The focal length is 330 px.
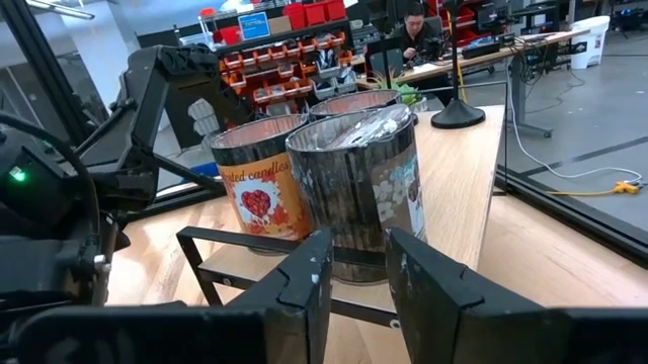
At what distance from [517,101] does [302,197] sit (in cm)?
330.9

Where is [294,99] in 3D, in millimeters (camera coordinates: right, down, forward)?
(-226, -607, 2336)

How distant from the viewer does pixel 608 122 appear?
8.975ft

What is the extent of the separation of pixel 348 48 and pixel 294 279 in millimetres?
2459

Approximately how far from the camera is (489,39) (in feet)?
8.471

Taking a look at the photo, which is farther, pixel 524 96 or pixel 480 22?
pixel 480 22

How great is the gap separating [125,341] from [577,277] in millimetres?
435

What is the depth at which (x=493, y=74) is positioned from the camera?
3.768m

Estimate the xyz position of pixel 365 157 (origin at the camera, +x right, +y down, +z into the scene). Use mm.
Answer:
(20, -14, 166)

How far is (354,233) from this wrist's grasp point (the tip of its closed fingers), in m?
0.077

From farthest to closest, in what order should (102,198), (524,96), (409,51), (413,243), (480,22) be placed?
1. (480,22)
2. (524,96)
3. (409,51)
4. (102,198)
5. (413,243)

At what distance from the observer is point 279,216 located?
0.779ft

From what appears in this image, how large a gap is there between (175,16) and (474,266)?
16.485 ft

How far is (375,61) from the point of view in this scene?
2276mm

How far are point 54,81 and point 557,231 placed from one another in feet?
2.930

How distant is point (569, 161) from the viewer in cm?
230.0

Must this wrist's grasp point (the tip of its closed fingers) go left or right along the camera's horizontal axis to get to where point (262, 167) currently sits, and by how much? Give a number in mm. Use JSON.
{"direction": "left", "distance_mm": 53}

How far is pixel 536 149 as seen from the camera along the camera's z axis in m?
2.597

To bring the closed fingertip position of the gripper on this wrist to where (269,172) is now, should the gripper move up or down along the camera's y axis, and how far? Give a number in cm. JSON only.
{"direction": "up", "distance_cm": 2.6}

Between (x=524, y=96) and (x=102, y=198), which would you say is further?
(x=524, y=96)

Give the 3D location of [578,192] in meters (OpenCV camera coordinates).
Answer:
(1.526, 0.052, 1.940)

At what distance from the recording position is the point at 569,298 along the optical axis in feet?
1.063

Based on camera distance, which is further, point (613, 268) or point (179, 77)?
point (179, 77)

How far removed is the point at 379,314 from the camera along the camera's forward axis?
18.0 centimetres

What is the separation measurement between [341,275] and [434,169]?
17.5 centimetres

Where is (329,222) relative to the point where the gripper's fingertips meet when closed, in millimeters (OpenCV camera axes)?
(-8, 4, 80)

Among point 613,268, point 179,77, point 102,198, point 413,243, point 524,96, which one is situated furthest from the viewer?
point 524,96
